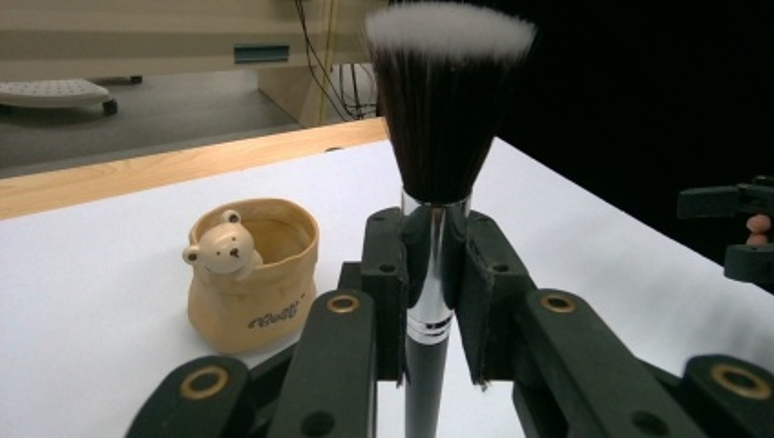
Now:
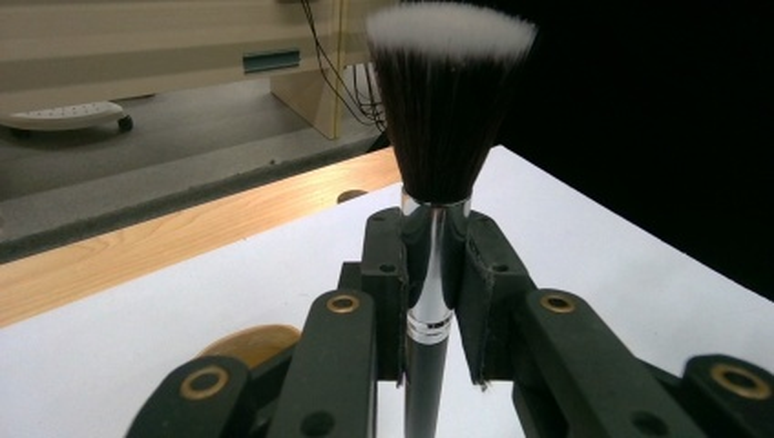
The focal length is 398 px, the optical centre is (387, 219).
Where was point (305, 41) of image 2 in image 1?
[295, 37]
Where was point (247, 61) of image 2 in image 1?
[238, 51]
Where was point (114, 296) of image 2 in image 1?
[125, 201]
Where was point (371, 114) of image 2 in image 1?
[355, 114]
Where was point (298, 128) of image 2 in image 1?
[283, 123]
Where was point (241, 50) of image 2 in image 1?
[233, 41]
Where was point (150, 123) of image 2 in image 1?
[135, 108]
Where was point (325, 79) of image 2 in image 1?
[313, 76]
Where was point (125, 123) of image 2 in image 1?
[110, 106]
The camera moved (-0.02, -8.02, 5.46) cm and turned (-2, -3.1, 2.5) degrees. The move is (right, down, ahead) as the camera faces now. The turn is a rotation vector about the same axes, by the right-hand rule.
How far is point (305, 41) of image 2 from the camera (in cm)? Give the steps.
Match in image 1: (295, 37)
Lens distortion: small
Without the rotation = (295, 37) rotated by (2, 3.1, -2.5) degrees = (308, 26)
Parallax in y = 26 - 41 = -15 px
Pixels from centre = 26 - 219 = -193 px
Depth = (focal length * move down - pixels from centre * move ahead) / parallax = (398 * (-8.02) - (-193) * 5.46) / (-15) = (-3191.96 - (-1053.78)) / (-15) = -2138.18 / (-15) = 142.5 cm
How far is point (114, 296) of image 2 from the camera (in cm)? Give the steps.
Match in image 1: (125, 201)
Lens distortion: small
Without the rotation = (125, 201) rotated by (2, 3.1, -2.5) degrees = (154, 199)
Parallax in y = 199 - 296 = -97 px
Pixels from centre = 199 - 219 = -20 px
Depth = (focal length * move down - pixels from centre * move ahead) / parallax = (398 * (-8.02) - (-20) * 5.46) / (-97) = (-3191.96 - (-109.2)) / (-97) = -3082.76 / (-97) = 31.8 cm
